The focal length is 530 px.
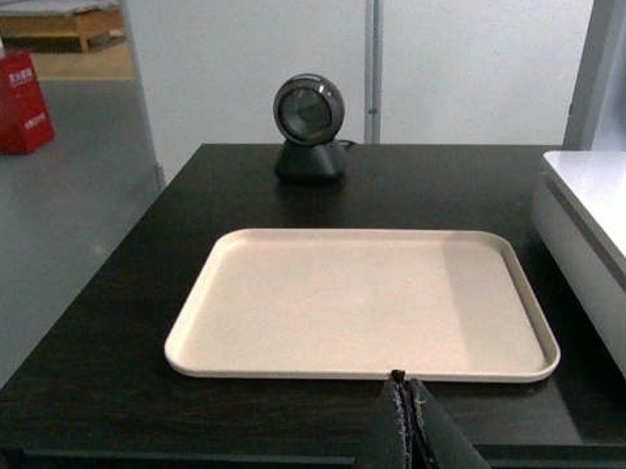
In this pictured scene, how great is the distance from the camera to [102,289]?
19.99 inches

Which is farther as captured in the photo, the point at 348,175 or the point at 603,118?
the point at 348,175

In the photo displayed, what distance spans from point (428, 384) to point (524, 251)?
228mm

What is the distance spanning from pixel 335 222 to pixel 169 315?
22.4 centimetres

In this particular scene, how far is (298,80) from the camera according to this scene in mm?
676

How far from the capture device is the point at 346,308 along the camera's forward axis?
1.507 feet

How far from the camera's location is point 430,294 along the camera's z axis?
1.536 ft

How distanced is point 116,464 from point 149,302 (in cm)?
15.7

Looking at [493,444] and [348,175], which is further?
[348,175]

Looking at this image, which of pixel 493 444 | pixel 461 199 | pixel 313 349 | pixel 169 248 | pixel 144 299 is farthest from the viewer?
pixel 461 199

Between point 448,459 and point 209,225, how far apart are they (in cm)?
56.6

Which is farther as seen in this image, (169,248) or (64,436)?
(169,248)

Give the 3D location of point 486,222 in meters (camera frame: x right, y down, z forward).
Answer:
(0.198, -0.013, 0.589)

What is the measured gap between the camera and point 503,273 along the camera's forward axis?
491 millimetres

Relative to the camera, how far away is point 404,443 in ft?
0.251

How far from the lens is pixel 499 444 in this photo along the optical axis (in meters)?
0.322

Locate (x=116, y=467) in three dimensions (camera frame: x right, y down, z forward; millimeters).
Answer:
(-137, 163, 364)

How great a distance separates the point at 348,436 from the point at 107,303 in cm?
26.4

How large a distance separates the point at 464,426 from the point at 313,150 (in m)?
0.449

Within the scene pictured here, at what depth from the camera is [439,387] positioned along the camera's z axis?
1.218 feet

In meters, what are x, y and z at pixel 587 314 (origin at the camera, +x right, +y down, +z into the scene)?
(0.221, 0.064, 0.404)

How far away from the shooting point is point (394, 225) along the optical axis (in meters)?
0.598

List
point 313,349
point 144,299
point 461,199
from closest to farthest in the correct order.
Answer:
point 313,349, point 144,299, point 461,199
